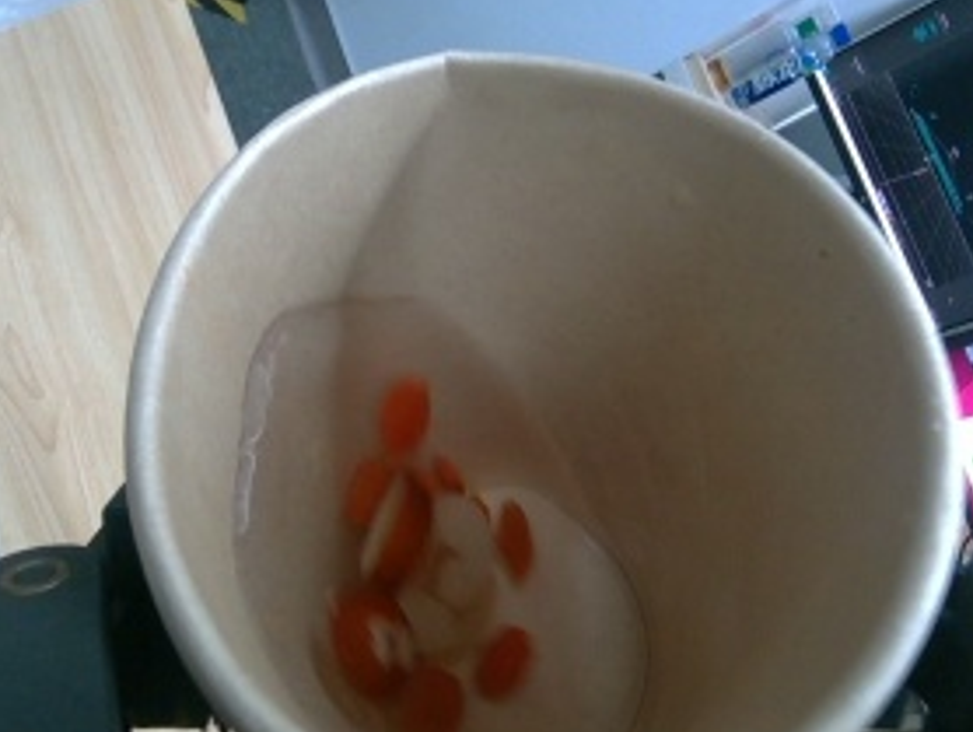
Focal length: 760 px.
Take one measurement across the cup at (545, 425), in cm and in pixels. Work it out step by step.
Actual size: about 7.6 cm
Endpoints: (131, 425), (950, 425)
Size in pixels = 950 - 131 = 819 px
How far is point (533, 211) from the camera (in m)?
0.11
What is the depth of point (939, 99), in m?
1.48
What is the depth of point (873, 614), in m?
0.07
